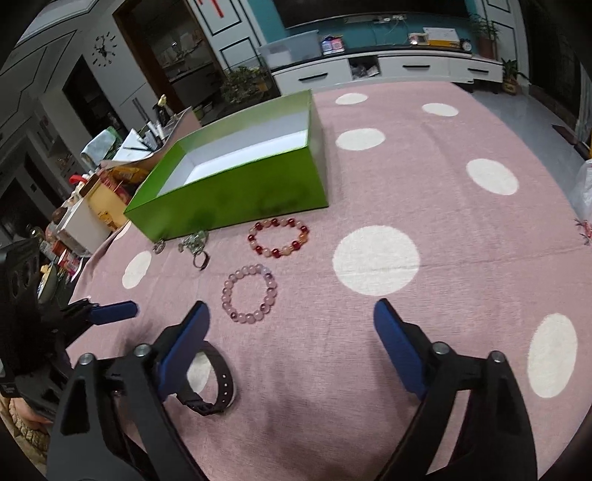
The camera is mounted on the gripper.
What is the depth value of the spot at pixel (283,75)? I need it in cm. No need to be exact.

About 145 centimeters

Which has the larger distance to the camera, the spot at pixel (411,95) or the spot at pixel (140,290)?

The spot at pixel (411,95)

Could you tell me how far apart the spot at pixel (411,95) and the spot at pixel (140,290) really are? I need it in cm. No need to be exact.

About 60 centimeters

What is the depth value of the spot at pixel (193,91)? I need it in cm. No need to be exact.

About 259 centimeters

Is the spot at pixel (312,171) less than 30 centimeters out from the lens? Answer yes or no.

Yes

